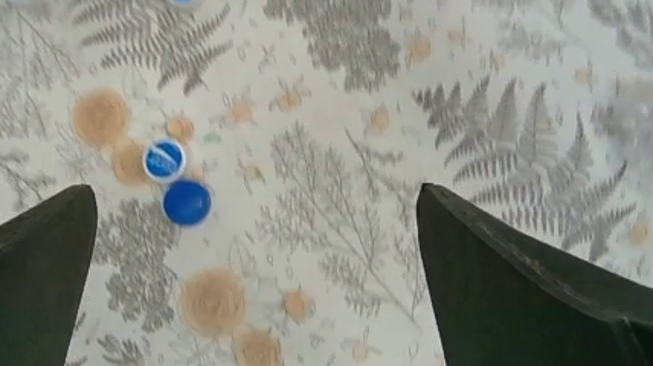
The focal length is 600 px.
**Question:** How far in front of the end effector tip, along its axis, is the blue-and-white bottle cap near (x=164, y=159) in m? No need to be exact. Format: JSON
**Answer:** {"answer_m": 0.15}

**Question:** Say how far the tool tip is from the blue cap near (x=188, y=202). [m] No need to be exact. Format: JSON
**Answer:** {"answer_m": 0.25}

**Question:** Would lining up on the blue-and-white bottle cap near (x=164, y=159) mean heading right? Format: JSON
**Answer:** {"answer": false}

